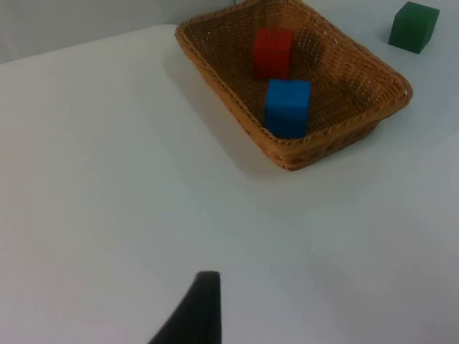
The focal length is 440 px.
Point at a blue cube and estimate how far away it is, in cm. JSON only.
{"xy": [287, 107], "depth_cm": 49.8}
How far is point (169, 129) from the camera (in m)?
0.566
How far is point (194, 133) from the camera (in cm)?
56.0
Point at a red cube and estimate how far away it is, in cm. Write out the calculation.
Pixel: (272, 51)
Edges: (253, 51), (291, 54)
Apparent size = √((291 - 253)² + (54 - 51)²) = 38 px
Physical size ≈ 5.0 cm
Depth = focal length × physical size / apparent size = 440 × 5.0 / 38 = 57.9 cm
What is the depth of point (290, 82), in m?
0.524
